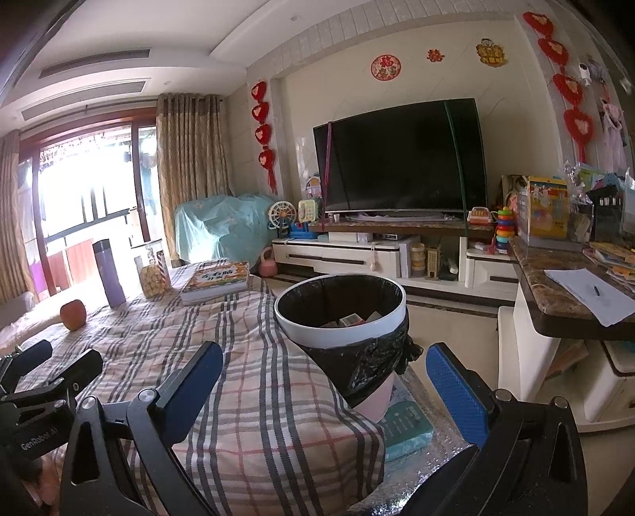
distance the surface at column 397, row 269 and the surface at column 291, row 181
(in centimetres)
142 cm
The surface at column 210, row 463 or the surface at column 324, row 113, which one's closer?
The surface at column 210, row 463
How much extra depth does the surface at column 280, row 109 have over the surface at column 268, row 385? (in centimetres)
178 cm
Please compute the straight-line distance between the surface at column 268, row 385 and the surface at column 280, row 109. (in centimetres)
252 cm
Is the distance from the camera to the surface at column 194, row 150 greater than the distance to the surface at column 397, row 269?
Yes
